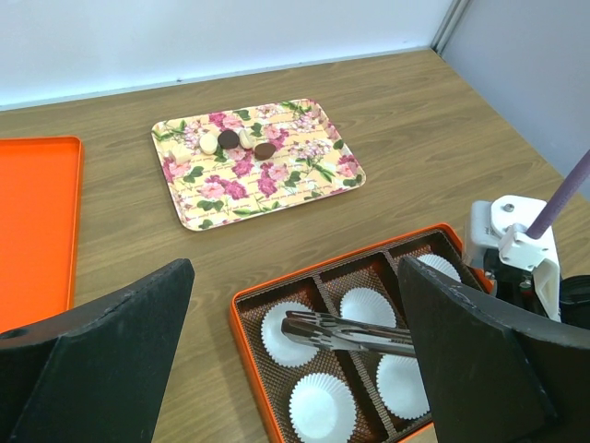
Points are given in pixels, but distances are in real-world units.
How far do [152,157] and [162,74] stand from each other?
20.0 cm

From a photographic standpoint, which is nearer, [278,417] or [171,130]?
[278,417]

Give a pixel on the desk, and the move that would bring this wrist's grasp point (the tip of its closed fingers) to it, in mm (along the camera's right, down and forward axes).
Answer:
[415, 111], offset (237, -245, 571)

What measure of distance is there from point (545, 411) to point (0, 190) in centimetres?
58.7

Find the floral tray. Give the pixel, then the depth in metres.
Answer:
(304,189), 0.555 metres

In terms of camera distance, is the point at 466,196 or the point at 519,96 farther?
the point at 519,96

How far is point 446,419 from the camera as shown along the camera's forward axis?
0.342 feet

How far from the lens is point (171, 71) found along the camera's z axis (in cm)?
64.3

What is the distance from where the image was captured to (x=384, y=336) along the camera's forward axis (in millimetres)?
333

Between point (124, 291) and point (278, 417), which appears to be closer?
point (124, 291)

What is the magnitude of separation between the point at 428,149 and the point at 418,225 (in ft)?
0.592

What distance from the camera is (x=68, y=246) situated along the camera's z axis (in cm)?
43.5

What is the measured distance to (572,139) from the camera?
71.7 cm

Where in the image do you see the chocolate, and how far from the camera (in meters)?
[229,139], 0.561 meters

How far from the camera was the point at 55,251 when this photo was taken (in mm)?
429

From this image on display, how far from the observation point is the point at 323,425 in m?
0.367

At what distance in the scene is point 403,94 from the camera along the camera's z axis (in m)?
0.745

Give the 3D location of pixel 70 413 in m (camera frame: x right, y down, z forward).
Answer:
(-0.046, 0.038, 0.072)

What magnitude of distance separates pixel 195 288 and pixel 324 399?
0.645 feet

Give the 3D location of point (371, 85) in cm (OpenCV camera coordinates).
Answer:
(15.3, -28.7, 74.1)
